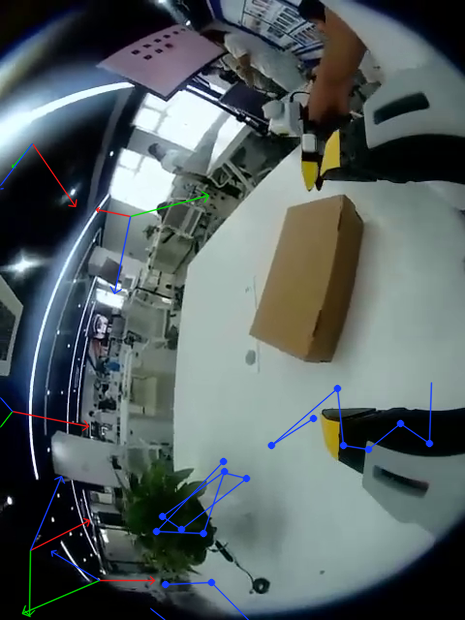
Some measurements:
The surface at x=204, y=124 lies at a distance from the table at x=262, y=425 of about 5.44 m.
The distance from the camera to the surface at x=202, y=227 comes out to 3.68 m.
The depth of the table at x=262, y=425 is 0.42 m.
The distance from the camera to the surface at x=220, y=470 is 0.47 m.
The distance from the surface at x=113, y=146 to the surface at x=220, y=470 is 6.36 m.
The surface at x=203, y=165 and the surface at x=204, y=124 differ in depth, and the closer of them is the surface at x=203, y=165.
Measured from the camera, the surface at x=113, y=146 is 3.58 m away.
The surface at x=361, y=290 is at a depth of 0.32 m.
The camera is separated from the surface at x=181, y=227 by 3.02 m.
